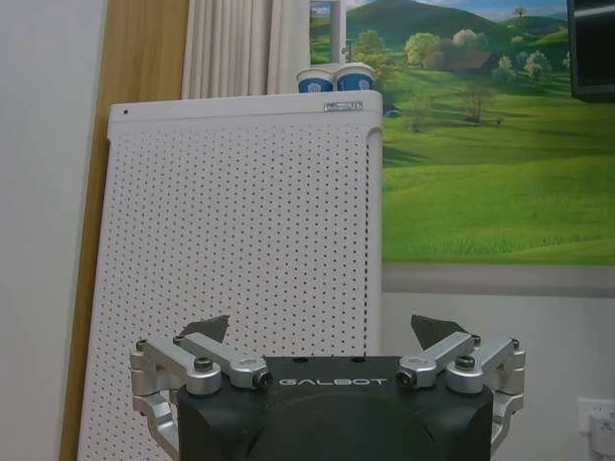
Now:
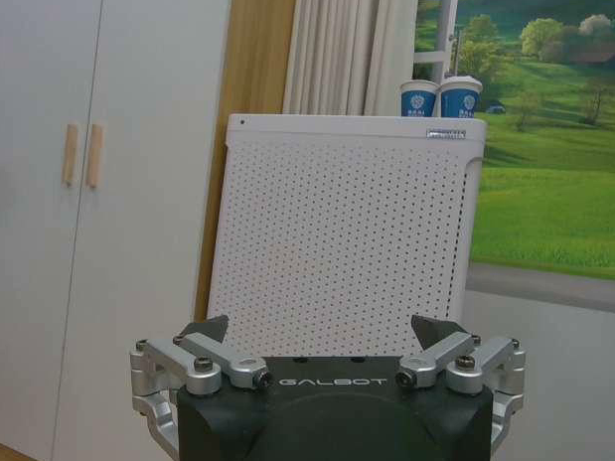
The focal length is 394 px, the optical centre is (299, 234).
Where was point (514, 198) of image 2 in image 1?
[419, 195]
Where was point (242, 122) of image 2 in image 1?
[126, 112]
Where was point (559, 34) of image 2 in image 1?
[437, 45]
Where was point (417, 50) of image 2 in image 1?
[313, 62]
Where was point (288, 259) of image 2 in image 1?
[185, 258]
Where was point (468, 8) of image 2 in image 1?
[356, 24]
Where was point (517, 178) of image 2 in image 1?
[419, 176]
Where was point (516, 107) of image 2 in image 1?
[409, 110]
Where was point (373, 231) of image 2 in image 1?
[277, 215]
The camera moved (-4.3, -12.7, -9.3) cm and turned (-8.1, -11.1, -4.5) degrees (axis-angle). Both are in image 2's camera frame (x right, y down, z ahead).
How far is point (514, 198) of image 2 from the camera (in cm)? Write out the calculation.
In image 1: (419, 195)
Lens distortion: small
Corrected for the turn = (419, 195) rotated by (8.1, 11.1, 4.5) degrees = (519, 145)
Parallax in y = 145 − 198 = -53 px
Pixels from centre = 145 − 234 = -89 px
Depth = (focal length × move down − pixels from centre × move ahead) / parallax = (394 × (-12.7) − (-89) × (-9.3)) / (-53) = (-5003.8 − 827.7) / (-53) = -5831.5 / (-53) = 110.0 cm
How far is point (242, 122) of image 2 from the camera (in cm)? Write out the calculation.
In image 1: (126, 112)
Lens distortion: small
Corrected for the turn = (126, 112) rotated by (8.1, 11.1, 4.5) degrees = (216, 47)
Parallax in y = 47 − 122 = -75 px
Pixels from centre = 47 − 234 = -187 px
Depth = (focal length × move down − pixels from centre × move ahead) / parallax = (394 × (-12.7) − (-187) × (-9.3)) / (-75) = (-5003.8 − 1739.1) / (-75) = -6742.9 / (-75) = 89.9 cm
